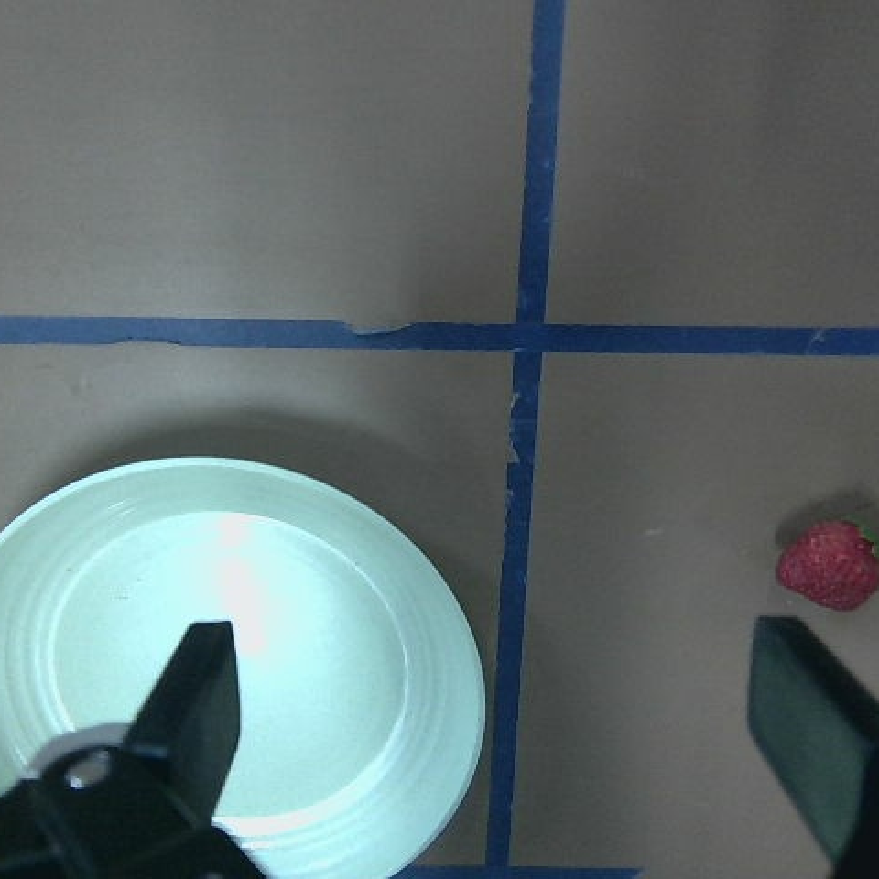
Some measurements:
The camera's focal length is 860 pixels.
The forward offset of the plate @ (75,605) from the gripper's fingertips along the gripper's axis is 147 millimeters.
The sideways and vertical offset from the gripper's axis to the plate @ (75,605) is 146 millimeters to the left and 56 millimeters down.
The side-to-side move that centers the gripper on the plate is 146 millimeters to the left.
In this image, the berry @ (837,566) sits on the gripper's right.
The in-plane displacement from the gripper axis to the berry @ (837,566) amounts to 125 millimeters to the right and 33 millimeters down.
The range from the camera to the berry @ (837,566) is 293 millimeters.
